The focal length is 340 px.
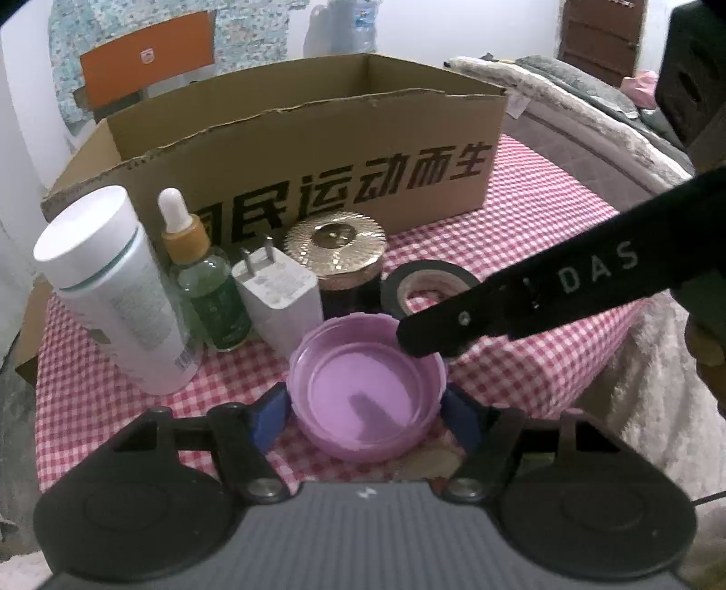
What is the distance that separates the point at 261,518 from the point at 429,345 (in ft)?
0.306

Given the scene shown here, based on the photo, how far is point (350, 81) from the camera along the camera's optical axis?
0.332 meters

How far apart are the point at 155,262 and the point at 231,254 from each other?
6.1 centimetres

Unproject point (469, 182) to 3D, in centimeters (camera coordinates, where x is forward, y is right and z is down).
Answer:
(24.8, 7.9, -10.1)

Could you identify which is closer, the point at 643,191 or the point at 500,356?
the point at 500,356

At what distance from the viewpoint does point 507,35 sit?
1693 mm

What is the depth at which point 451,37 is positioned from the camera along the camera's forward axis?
158.4 centimetres

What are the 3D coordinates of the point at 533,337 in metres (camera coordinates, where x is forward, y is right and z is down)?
(0.189, 0.100, 0.017)

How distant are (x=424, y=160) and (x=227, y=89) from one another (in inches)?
9.16

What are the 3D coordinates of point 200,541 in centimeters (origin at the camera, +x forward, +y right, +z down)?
(4.2, -2.9, 3.9)

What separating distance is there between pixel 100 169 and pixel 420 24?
2.078 metres

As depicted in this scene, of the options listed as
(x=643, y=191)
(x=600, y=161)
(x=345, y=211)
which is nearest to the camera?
(x=345, y=211)

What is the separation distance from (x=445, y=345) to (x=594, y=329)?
140 mm

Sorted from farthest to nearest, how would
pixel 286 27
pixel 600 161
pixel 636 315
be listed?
pixel 286 27 > pixel 600 161 > pixel 636 315

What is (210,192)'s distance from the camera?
15.3 centimetres

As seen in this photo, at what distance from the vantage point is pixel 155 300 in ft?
0.430

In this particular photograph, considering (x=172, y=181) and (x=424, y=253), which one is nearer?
(x=172, y=181)

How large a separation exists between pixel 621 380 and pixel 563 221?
16.1 cm

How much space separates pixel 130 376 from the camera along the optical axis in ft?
0.475

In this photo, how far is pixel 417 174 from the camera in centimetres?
21.8

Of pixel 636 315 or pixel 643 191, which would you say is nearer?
pixel 636 315

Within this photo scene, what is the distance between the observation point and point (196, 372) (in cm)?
17.2

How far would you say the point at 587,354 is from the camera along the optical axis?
0.610 ft
